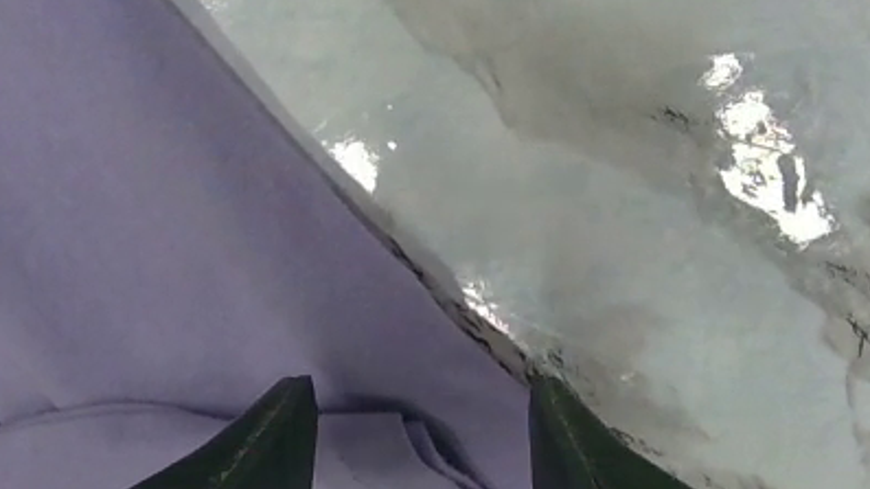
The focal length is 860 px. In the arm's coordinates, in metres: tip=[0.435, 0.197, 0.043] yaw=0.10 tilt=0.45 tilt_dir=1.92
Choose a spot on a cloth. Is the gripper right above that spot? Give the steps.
Cloth: pixel (42, 246)
Spot straight below the gripper: (435, 341)
Offset right in the picture ≈ -0.077 m
Offset up in the picture ≈ 0.018 m
Picture right, in the arm's axes = (cos(yaw), sin(yaw)) = (cos(0.10), sin(0.10)) = (0.995, 0.100)
Picture up, in the arm's axes = (-sin(yaw), cos(yaw)) = (-0.100, 0.995)
Move = offset right × picture right + offset up × picture up = -0.077 × (0.995, 0.100) + 0.018 × (-0.100, 0.995) = (-0.078, 0.010) m
Target = tip + move = (0.435, 0.197) + (-0.078, 0.010) = (0.357, 0.207) m
Distance to move = √((-0.078)² + 0.010²) = 0.079 m
Lined up (within 0.02 m)? 0.079 ≥ 0.02, so no
